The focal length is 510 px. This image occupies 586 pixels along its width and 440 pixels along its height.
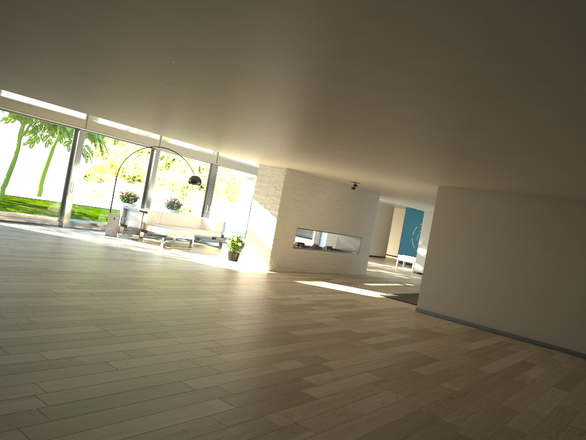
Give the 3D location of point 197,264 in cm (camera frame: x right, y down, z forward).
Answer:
(-160, 87, 853)

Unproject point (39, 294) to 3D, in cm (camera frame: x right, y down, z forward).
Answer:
(-228, 73, 457)

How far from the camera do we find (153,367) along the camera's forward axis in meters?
3.23

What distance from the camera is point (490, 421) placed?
3.37 m

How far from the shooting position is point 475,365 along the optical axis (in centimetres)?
488

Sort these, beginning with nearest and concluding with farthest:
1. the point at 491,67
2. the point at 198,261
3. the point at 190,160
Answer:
1. the point at 491,67
2. the point at 198,261
3. the point at 190,160

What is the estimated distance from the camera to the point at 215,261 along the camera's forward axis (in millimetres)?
9473

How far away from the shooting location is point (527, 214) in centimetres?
695

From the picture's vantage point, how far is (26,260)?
20.0ft

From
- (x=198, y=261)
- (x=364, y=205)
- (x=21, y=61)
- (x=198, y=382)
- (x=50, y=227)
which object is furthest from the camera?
(x=364, y=205)

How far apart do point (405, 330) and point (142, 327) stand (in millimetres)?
3220

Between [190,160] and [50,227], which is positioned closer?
[50,227]

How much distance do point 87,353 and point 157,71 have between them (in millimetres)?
1985

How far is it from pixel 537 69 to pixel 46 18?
258cm

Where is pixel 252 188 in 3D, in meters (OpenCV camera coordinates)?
(-1.18, -0.74, 14.81)

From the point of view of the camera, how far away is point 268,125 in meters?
5.08

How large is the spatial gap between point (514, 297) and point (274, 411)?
202 inches

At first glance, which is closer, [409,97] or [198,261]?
[409,97]

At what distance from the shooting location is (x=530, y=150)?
405 cm

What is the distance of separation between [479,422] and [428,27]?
2.55m

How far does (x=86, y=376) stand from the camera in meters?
2.89

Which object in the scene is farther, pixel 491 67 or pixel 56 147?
pixel 56 147

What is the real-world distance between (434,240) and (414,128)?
4.06 meters
